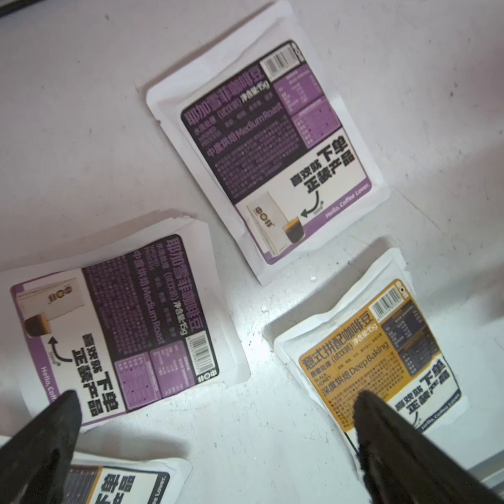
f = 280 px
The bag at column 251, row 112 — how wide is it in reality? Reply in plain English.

Edge to edge, the bag at column 251, row 112 spans 9.4 centimetres.

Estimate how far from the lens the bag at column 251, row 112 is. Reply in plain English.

The estimated depth of the bag at column 251, row 112 from the camera is 15.6 centimetres.

